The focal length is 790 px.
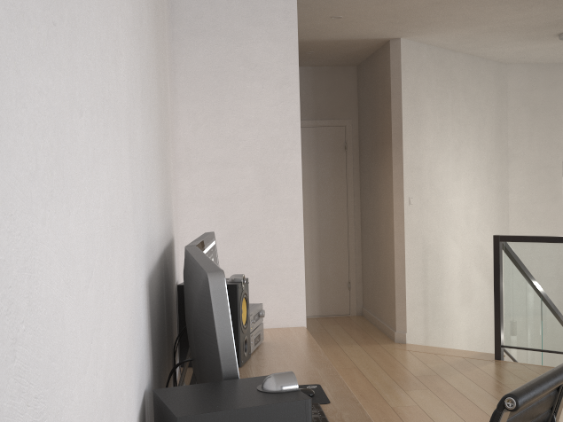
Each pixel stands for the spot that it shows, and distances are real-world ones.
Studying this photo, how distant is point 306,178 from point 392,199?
1.60m

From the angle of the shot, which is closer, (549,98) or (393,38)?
(393,38)

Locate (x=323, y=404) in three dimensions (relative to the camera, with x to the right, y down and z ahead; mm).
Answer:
(133, 617, 2483)

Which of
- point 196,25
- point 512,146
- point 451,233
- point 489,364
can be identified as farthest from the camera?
point 512,146

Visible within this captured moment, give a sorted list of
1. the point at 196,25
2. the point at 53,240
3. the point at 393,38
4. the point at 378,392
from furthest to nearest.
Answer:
the point at 393,38 → the point at 378,392 → the point at 196,25 → the point at 53,240

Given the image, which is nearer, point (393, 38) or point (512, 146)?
point (393, 38)

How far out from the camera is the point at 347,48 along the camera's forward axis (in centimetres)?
735

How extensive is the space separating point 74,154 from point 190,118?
9.98ft

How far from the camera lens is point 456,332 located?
7717mm

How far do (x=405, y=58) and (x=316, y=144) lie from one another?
5.82 ft

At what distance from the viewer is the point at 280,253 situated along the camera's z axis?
3.85 meters

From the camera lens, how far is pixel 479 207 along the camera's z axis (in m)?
8.11

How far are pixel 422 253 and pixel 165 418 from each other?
6.01m

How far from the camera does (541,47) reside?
299 inches

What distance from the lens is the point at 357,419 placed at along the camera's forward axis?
7.58ft

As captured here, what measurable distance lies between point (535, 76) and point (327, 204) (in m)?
2.70

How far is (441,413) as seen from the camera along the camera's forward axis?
4.84 meters

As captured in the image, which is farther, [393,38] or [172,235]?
[393,38]

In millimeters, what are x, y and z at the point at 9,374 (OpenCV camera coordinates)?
(-171, 103, 494)

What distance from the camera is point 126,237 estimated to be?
1249 millimetres

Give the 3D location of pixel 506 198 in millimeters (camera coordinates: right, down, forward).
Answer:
(2485, -141, 8641)

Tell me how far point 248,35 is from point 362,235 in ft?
16.1

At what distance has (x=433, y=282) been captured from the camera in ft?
24.2
